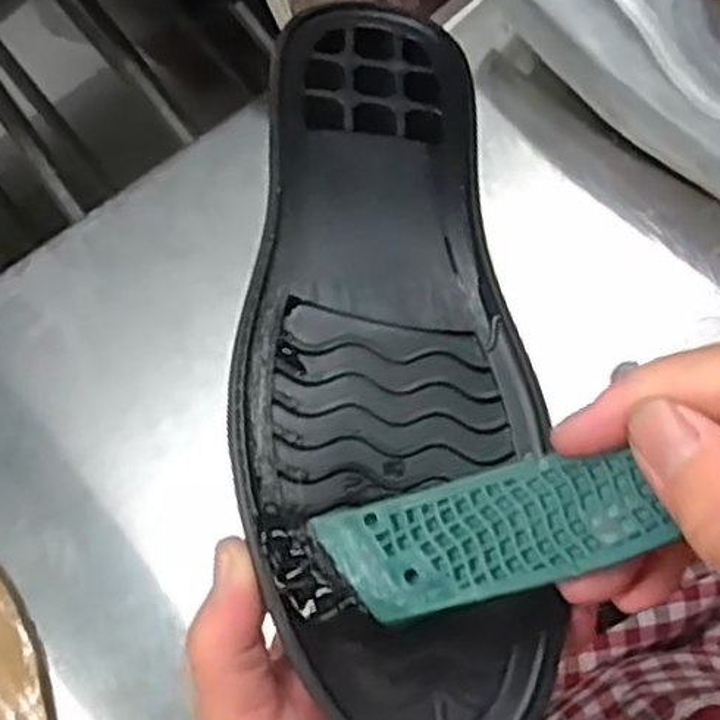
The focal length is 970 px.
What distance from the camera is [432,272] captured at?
29.1 cm

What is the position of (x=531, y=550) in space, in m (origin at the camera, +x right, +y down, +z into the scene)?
(0.039, 0.043, 0.218)

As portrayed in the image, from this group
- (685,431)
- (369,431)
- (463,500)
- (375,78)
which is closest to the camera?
(685,431)

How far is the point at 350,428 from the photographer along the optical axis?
269 millimetres

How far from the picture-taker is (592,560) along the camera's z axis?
21.1 centimetres

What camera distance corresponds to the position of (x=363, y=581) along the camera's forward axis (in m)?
0.235

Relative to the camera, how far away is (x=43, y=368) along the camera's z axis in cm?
43.2

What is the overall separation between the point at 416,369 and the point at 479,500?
0.063 metres

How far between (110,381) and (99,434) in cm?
2.3

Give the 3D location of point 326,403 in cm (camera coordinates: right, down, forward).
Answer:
(-0.9, 1.2, 27.1)

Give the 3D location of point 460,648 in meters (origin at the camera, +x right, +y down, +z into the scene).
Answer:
(0.027, 0.077, 0.258)

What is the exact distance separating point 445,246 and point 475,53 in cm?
20.9

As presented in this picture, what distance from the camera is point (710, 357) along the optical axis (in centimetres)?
19.5

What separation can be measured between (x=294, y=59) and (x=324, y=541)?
0.168 m

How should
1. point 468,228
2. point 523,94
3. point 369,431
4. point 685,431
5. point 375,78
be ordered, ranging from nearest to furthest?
point 685,431, point 369,431, point 468,228, point 375,78, point 523,94

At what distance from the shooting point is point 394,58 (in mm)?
337

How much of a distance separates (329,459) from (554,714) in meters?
0.246

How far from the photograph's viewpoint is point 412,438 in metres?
0.271

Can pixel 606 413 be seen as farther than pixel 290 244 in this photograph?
No

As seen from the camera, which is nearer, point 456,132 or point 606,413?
point 606,413

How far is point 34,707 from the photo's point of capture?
1.255ft

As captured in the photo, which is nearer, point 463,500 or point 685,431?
point 685,431

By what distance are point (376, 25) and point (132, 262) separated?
0.536 feet
